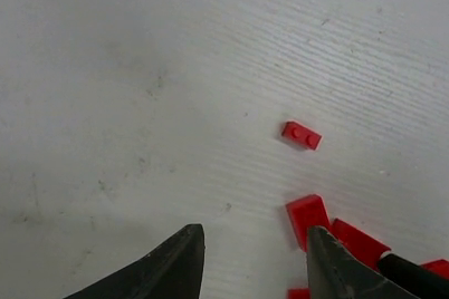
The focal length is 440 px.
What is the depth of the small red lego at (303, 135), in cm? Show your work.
Real size ~ 1.8 cm
Edges: (283, 126), (318, 143)
Size in pixels = sqrt((318 - 283)**2 + (143 - 126)**2) = 39 px
Distance = focal length * real size / size in pixels = 440 * 1.8 / 39 = 20.3 cm
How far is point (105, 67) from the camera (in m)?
0.185
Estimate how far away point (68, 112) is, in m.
0.184
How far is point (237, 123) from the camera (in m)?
0.203
